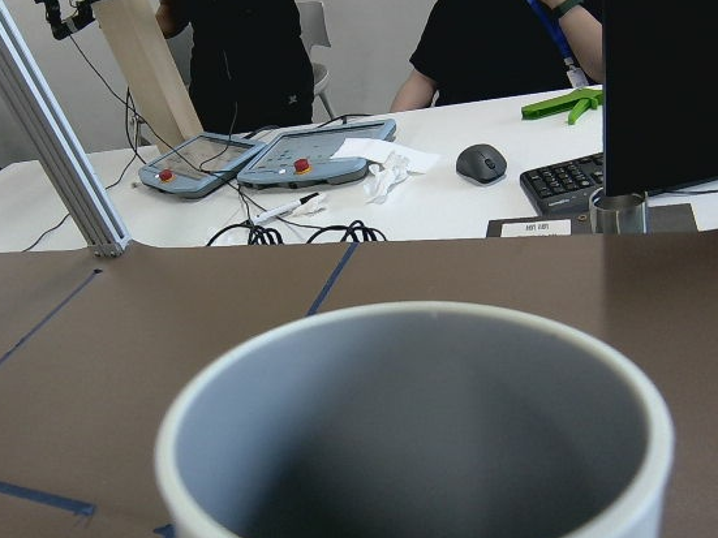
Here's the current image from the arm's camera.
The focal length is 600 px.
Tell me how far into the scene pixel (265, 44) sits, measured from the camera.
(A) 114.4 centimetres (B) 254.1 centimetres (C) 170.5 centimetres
C
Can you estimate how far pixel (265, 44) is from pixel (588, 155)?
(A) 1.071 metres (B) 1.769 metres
A
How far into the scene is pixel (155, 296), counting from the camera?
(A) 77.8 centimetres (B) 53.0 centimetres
A
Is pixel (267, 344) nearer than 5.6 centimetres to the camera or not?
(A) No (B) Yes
A
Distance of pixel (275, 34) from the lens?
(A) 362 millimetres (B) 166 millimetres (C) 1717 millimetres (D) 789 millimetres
C
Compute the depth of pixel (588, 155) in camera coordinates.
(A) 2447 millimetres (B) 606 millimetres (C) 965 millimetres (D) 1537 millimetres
C
